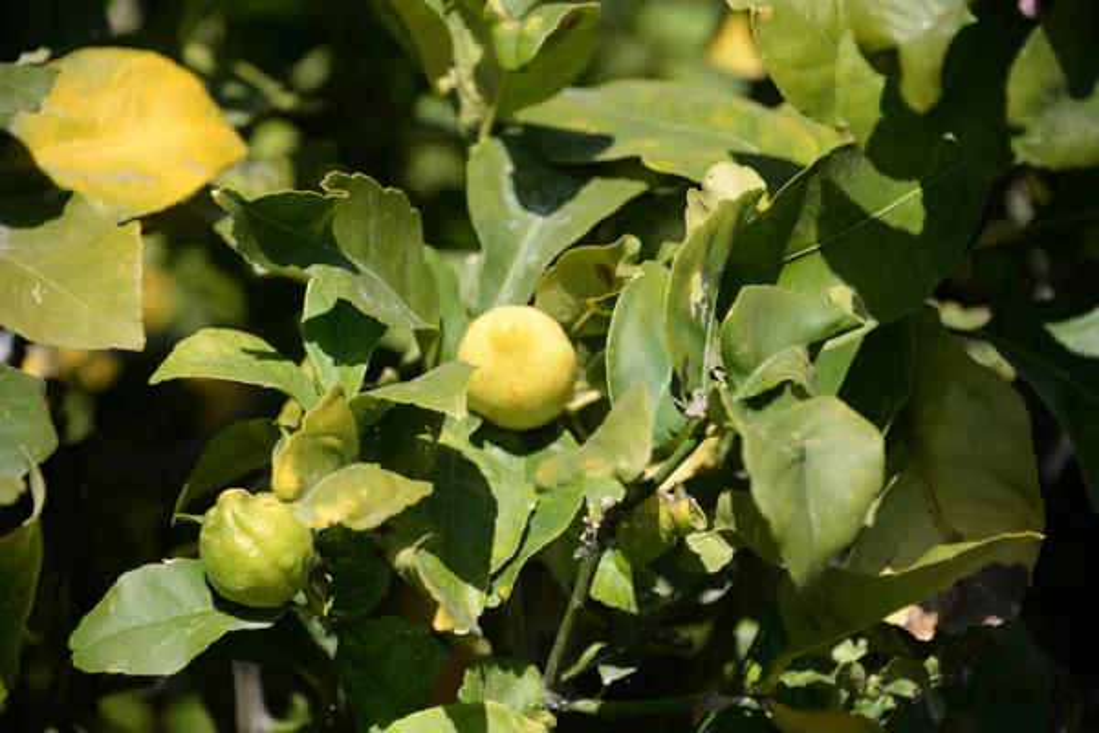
Q1. What would you say the width of the sunlit leaf at pixel x=129, y=131 is? Answer in metres. Round it. Reply in plain English.
A1. Around 0.06 m across.

Q2. The sunlit leaf at pixel x=129, y=131 is how far from the green leaf at pixel x=674, y=131? Answer in metres. Round it. Reply in plain English.
A2. ~0.19 m

Q3. longest dimension the green leaf at pixel x=674, y=131
Answer in metres. Round it. Reply in plain English.
A3. close to 0.12 m

Q4. what depth is the sunlit leaf at pixel x=129, y=131 at
Answer in metres. Round it. Reply in plain English.
A4. That's 0.72 m.

